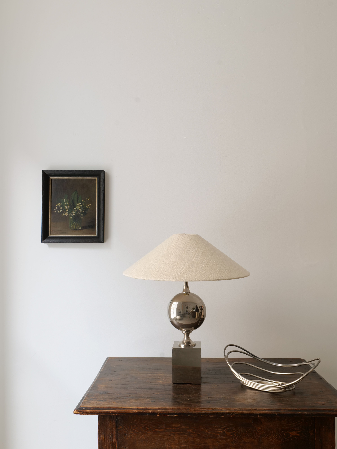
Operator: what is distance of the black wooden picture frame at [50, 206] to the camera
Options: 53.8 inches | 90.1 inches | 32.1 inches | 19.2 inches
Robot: 90.1 inches
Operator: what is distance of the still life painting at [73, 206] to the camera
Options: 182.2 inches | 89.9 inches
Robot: 89.9 inches
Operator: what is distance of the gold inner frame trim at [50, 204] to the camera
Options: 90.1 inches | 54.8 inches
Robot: 90.1 inches
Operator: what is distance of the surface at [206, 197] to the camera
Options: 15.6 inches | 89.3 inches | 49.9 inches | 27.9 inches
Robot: 89.3 inches
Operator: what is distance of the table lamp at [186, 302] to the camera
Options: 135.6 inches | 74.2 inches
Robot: 74.2 inches
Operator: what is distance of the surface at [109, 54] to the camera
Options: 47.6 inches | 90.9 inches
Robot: 90.9 inches
